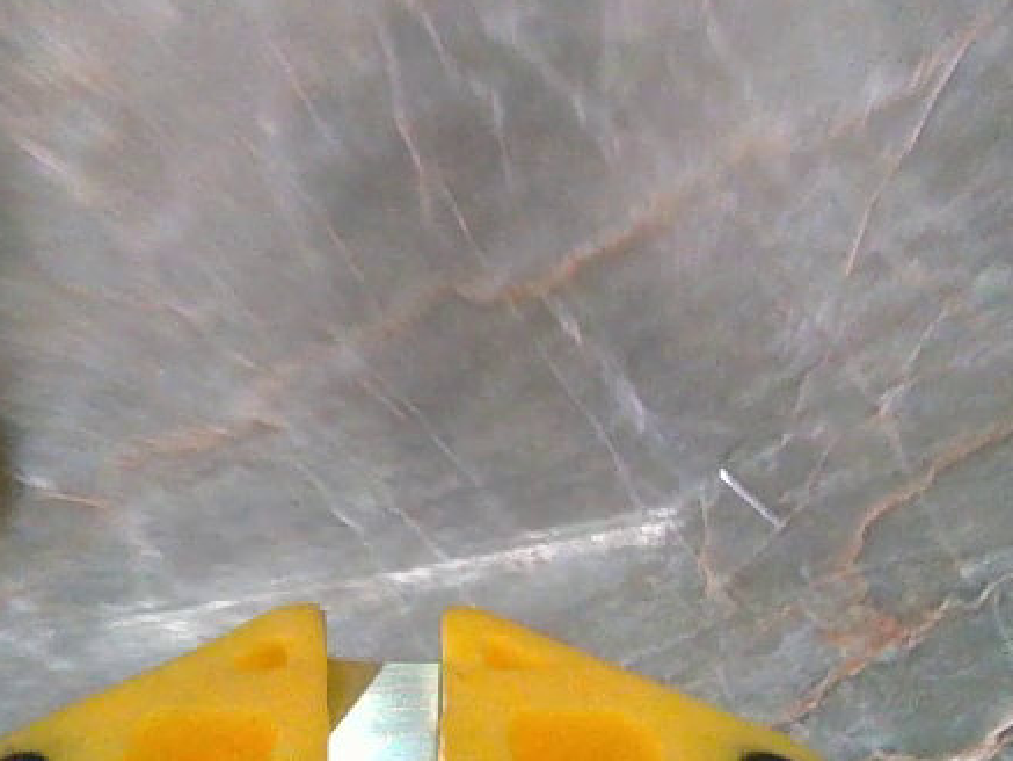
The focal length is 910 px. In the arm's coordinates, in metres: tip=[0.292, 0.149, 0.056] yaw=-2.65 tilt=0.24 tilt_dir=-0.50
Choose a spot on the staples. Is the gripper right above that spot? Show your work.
Staples: pixel (383, 752)
Spot straight below the gripper: (395, 656)
Gap right in the picture: about -0.001 m
Gap up in the picture: about -0.005 m
Picture right, in the arm's axes = (cos(yaw), sin(yaw)) = (cos(-2.65), sin(-2.65)) = (-0.882, -0.472)
Picture up, in the arm's axes = (-sin(yaw), cos(yaw)) = (0.472, -0.882)
Move = gap right * picture right + gap up * picture up = -0.001 * (-0.882, -0.472) + (-0.005) * (0.472, -0.882) = (-0.001, 0.005) m
Target = tip + move = (0.292, 0.149) + (-0.001, 0.005) = (0.291, 0.154) m
Length of the move = sqrt((-0.001)^2 + 0.005^2) = 0.005 m
Lined up (within 0.02 m)? 0.005 < 0.02, so yes
